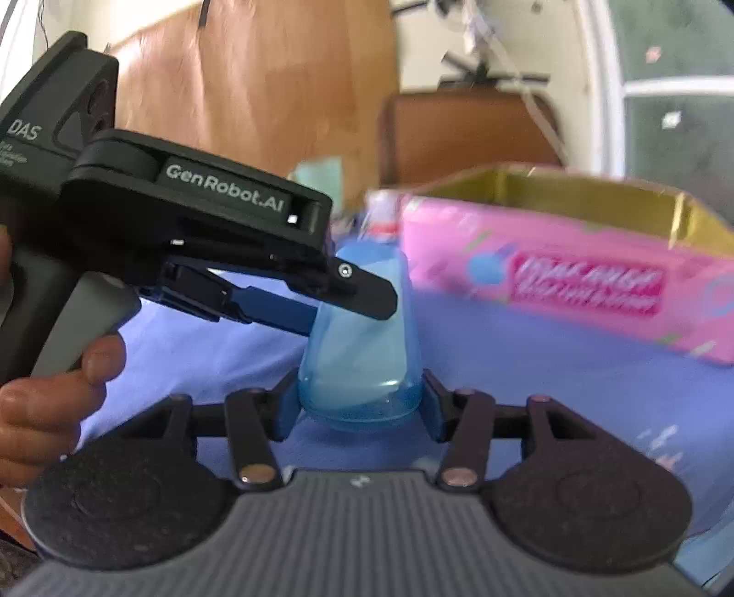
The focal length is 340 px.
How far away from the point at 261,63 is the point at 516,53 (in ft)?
1.710

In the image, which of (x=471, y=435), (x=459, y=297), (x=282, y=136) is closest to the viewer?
(x=471, y=435)

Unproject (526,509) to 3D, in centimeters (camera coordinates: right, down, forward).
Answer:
(2.8, 3.6, 4.3)

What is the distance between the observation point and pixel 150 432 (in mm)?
70

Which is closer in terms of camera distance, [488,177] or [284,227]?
[284,227]

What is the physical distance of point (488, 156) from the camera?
0.570m

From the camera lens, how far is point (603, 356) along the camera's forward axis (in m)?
0.164

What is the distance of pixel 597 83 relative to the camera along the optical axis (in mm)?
463

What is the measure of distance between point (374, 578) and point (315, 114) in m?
0.702

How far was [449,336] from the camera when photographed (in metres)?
0.207

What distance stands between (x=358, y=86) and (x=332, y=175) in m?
0.201

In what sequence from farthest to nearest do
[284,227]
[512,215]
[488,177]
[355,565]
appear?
1. [488,177]
2. [512,215]
3. [284,227]
4. [355,565]

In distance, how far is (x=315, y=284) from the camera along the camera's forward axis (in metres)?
0.127

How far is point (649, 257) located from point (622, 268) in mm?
21

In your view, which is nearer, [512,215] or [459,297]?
[512,215]

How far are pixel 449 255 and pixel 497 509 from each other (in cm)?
22.0

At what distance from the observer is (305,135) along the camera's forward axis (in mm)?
629

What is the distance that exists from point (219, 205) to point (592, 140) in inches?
30.32

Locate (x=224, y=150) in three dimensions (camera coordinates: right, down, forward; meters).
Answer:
(-0.290, -0.311, 0.656)

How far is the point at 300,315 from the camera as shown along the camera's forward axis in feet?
0.626

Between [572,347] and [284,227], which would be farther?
[572,347]

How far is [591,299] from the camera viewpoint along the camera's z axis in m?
0.190

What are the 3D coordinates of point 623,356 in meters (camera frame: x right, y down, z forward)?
(0.163, 0.038, 0.160)
